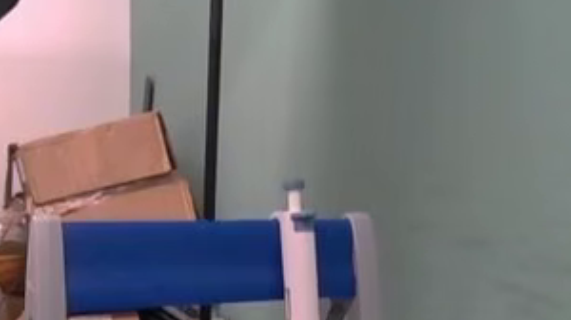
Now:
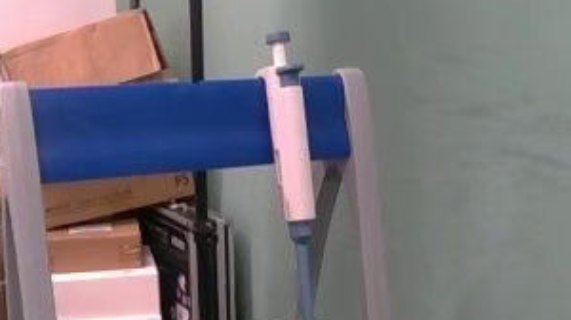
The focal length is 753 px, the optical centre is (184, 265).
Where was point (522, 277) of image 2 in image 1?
out of view
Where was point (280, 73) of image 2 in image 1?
[295, 219]
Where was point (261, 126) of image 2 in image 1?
[274, 265]
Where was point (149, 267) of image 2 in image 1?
out of view
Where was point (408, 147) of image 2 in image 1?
[407, 271]
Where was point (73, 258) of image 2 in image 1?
out of view
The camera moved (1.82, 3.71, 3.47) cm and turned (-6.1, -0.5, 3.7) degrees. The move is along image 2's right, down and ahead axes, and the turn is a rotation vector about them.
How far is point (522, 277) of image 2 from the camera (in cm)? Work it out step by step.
Match in image 1: out of view, so can't triangulate
Depth by eye ≈ 90.3 cm
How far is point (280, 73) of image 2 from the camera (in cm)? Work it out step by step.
Match in image 1: (295, 219)
Lens distortion: small
Corrected for the turn = (295, 219) rotated by (6.1, 0.5, -3.7) degrees = (297, 130)
Shift in y = 130 − 73 = 57 px
Pixels from centre = 130 − 265 = -135 px
Depth = (focal length × move down − pixels from centre × move ahead) ÷ shift = (753 × 3.71 − (-135) × 3.47) ÷ 57 = (2793.63 − (-468.45)) ÷ 57 = 3262.08 ÷ 57 = 57.2 cm
